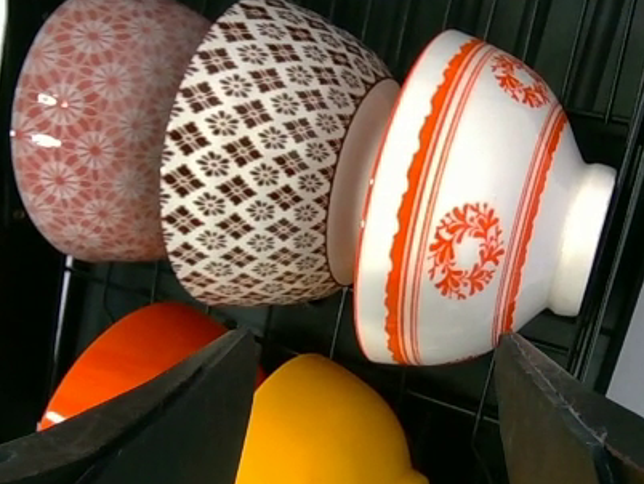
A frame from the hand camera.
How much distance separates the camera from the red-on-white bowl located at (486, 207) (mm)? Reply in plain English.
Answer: The distance from the camera to the red-on-white bowl located at (486, 207) is 168 millimetres.
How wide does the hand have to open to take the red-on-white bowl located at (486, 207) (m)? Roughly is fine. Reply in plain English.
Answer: The true width of the red-on-white bowl located at (486, 207) is 0.07 metres.
